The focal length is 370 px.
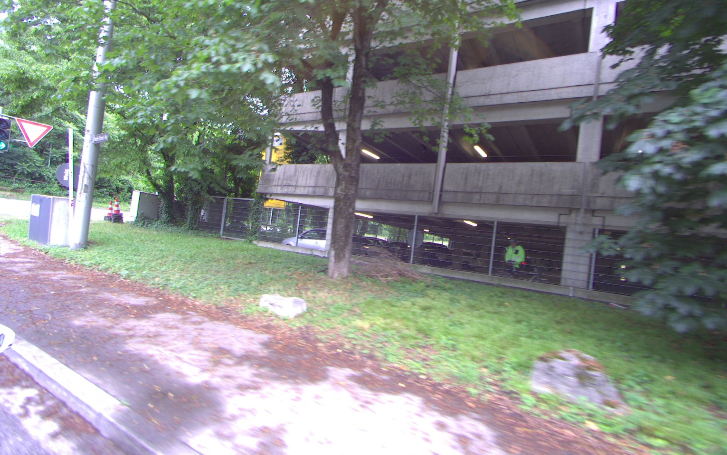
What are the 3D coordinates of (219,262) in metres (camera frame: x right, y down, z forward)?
(-3.71, 0.62, 9.51)

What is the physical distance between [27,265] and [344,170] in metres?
6.52

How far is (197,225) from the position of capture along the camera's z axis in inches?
720

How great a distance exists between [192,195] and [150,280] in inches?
487

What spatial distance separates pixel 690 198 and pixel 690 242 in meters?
0.53

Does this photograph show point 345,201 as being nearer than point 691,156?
No

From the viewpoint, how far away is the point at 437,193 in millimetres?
11645

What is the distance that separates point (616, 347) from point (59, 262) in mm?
10353

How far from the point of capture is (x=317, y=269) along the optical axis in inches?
371

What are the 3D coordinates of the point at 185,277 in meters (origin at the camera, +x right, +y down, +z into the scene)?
(-3.54, 0.76, 7.35)

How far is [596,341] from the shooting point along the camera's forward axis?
5.15 metres

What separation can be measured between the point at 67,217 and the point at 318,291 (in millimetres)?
7536

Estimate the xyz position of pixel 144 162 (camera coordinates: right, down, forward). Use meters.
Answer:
(-8.08, -2.64, 13.70)

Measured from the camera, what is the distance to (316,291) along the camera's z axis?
7105 mm

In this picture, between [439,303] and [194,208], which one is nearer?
[439,303]

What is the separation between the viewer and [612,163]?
5.27 metres

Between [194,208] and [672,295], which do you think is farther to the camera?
[194,208]

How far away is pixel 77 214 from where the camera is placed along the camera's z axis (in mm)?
9134

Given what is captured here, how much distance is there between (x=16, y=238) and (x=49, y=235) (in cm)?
156

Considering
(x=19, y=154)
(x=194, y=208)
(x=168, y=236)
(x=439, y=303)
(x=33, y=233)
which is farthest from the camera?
(x=19, y=154)

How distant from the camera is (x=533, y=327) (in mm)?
5602

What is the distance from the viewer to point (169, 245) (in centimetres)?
1227

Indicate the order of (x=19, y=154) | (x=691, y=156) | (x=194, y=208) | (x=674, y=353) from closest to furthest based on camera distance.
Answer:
1. (x=691, y=156)
2. (x=674, y=353)
3. (x=194, y=208)
4. (x=19, y=154)
